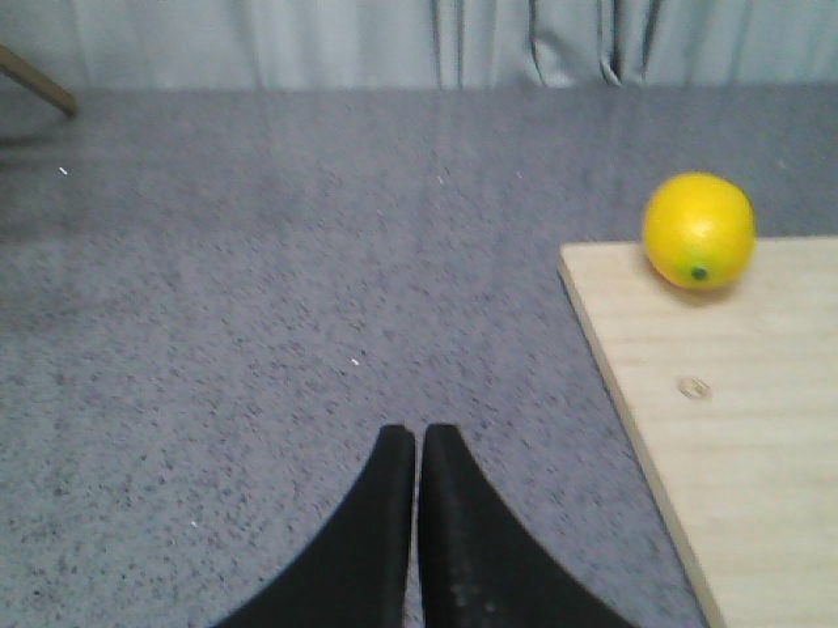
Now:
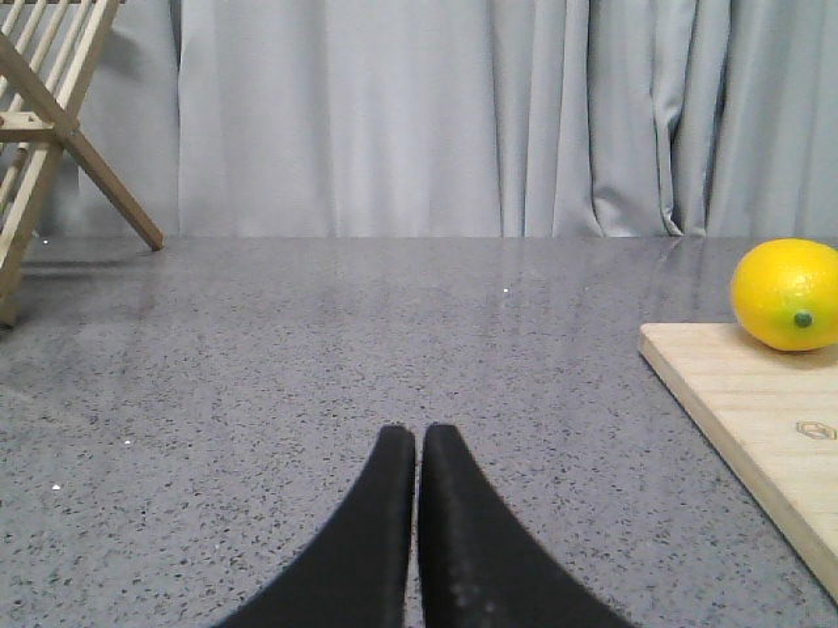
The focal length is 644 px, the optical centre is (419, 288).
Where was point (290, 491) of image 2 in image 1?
[251, 460]
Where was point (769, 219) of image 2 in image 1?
[705, 64]
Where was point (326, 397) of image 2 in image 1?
[274, 341]
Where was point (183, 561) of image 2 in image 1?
[169, 543]
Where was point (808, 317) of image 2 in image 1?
[703, 271]
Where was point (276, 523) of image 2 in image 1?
[243, 498]
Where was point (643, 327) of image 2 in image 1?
[563, 250]
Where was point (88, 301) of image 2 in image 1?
[14, 205]
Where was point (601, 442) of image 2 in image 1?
[516, 389]
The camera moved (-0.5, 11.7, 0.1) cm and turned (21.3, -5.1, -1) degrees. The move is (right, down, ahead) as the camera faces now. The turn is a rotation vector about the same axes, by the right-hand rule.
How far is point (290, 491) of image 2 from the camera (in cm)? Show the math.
Same point in image 1: (251, 460)
Lens distortion: small
With the camera's turn undone = (251, 460) rotated by (-21.3, 5.1, 1) degrees = (280, 749)
Disparity in y = 749 − 491 = 258 px
Pixels from centre = 749 − 288 = 461 px
Depth = (focal length × move down − pixels from centre × move ahead) ÷ disparity = (644 × 11.7 − 461 × 0.1) ÷ 258 = (7534.8 − 46.1) ÷ 258 = 7488.7 ÷ 258 = 29.0 cm
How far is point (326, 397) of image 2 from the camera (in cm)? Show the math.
Same point in image 1: (274, 341)
Lens distortion: small
With the camera's turn undone = (274, 341) rotated by (-21.3, 5.1, 1) degrees = (318, 597)
Disparity in y = 597 − 397 = 200 px
Pixels from centre = 597 − 288 = 309 px
Depth = (focal length × move down − pixels from centre × move ahead) ÷ disparity = (644 × 11.7 − 309 × 0.1) ÷ 200 = (7534.8 − 30.9) ÷ 200 = 7503.9 ÷ 200 = 37.5 cm
